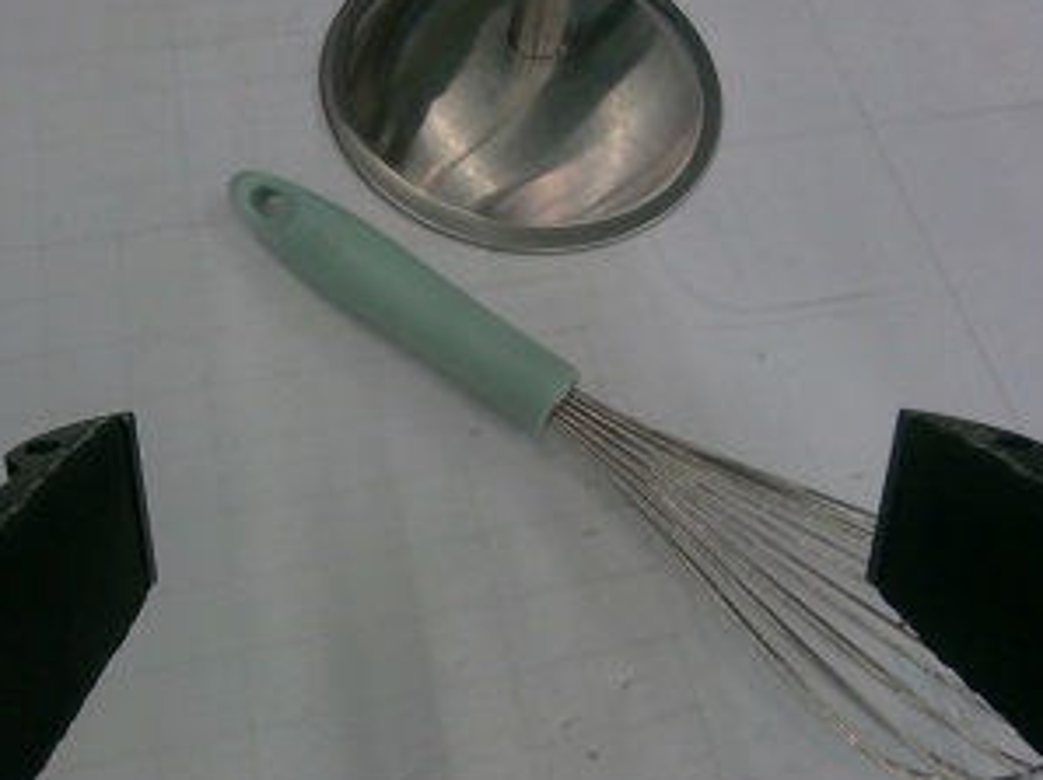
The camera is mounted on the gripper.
Which direction, left or right from the camera's perspective, does the pale green handle at x=337, y=253 travel if someone pushes it directly away from the whisk at x=768, y=540? Answer in JSON.
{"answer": "left"}
Which way does the pale green handle at x=337, y=253 travel if it's shoved outward, away from the photo's middle, right or left? Answer in JSON.
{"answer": "left"}
Moving the whisk at x=768, y=540 away from the photo's centre by pushing: which side is the pusher on, right or left? Answer in JSON.
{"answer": "left"}
